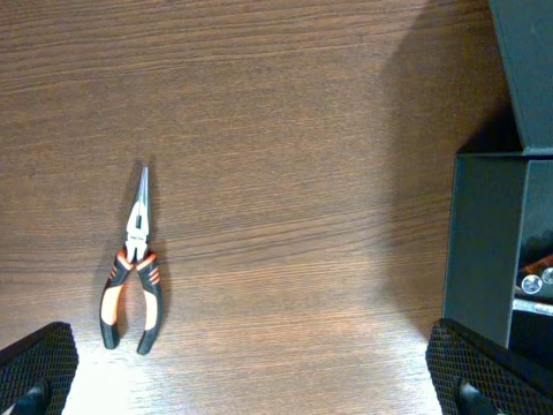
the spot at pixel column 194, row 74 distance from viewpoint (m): 0.302
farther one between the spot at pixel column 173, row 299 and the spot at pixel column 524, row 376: spot at pixel column 173, row 299
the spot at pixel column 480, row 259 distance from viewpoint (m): 0.290
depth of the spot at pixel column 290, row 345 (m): 0.343
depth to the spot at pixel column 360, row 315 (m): 0.341
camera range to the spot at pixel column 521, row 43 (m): 0.261
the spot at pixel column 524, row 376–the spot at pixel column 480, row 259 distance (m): 0.250
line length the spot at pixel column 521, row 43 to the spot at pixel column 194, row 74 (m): 0.237
